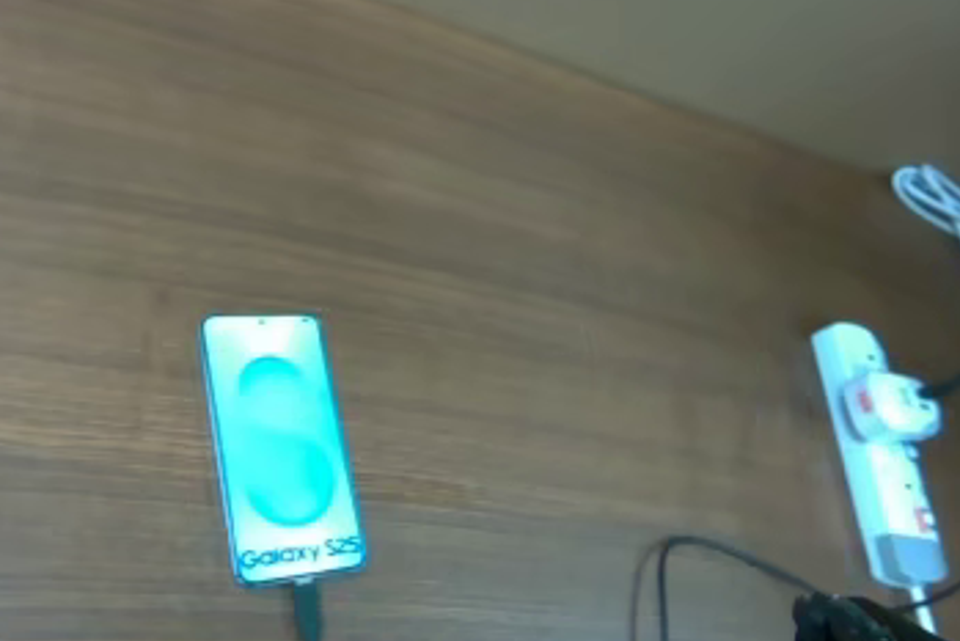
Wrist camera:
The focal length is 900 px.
(1) how wide would u say the phone located at (290, 507) is
Use cm. Say it as you would aloud.
Solution: Seven centimetres.
(2) How long do you think the phone located at (290, 507) is (cm)? Say it as you would aloud.
Solution: Fourteen centimetres.
(3) Depth to the phone located at (290, 507), please. Use cm. Say it as you would aloud.
Solution: Forty-five centimetres.
